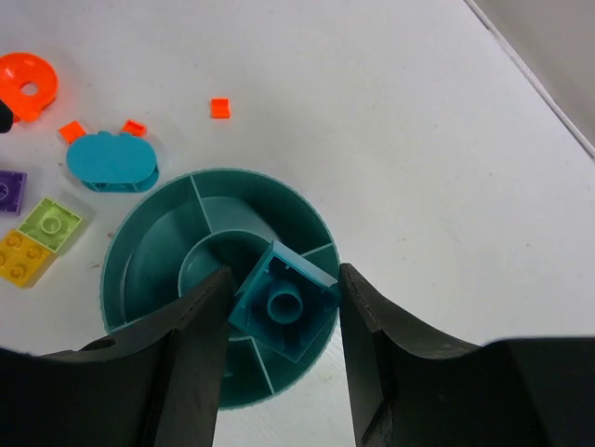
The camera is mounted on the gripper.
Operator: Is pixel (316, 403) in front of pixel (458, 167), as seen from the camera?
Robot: Yes.
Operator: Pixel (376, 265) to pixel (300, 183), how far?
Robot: Looks like 10.9 cm.
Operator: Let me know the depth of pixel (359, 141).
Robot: Close to 38.1 cm.
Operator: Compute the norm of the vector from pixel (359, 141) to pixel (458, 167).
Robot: ~12.4 cm
